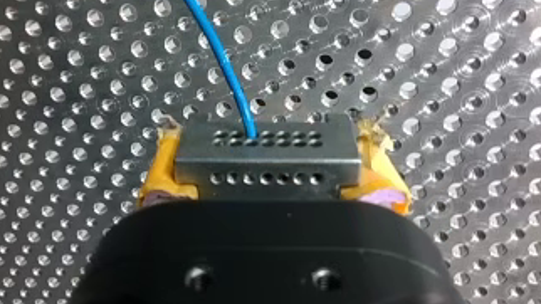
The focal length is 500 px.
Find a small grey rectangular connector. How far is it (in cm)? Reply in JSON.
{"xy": [298, 163], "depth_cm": 11.6}
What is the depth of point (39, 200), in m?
0.341
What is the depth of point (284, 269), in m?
0.076
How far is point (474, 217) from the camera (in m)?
0.279
